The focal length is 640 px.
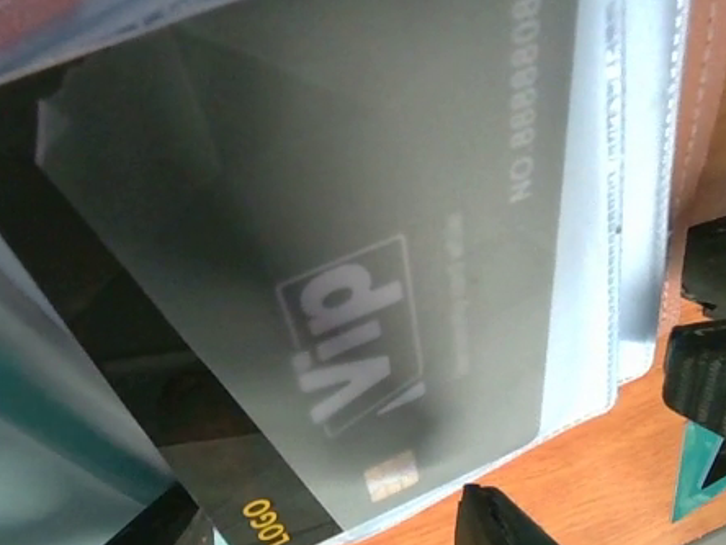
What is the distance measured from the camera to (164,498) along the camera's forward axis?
0.083m

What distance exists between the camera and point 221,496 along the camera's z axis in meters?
0.084

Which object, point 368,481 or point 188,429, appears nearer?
point 188,429

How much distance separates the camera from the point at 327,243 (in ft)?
0.210

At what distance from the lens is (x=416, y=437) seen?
3.65 inches

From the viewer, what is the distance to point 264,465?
0.270 feet

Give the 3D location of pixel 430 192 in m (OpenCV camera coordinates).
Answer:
(0.007, -0.008, 0.066)

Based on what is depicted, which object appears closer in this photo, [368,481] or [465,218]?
[465,218]

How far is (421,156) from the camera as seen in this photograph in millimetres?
63

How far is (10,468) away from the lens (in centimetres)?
7.7

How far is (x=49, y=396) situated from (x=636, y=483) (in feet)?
0.576

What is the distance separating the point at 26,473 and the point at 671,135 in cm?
9.2

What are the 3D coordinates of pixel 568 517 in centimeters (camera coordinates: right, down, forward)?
(5.9, 7.1, 18.4)

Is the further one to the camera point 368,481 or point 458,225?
point 368,481

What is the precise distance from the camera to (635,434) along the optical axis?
0.167 metres

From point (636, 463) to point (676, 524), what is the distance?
3.34 inches

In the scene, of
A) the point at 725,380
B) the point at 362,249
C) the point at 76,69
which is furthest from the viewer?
the point at 725,380

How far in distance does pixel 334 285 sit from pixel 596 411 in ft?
0.228

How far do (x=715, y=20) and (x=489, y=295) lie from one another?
4.8 centimetres

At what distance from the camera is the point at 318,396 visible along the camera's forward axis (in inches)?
3.06

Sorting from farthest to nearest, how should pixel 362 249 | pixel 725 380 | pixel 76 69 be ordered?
pixel 725 380
pixel 362 249
pixel 76 69

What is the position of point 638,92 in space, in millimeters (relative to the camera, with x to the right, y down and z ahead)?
(30, -20, 73)

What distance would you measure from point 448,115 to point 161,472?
0.203 feet
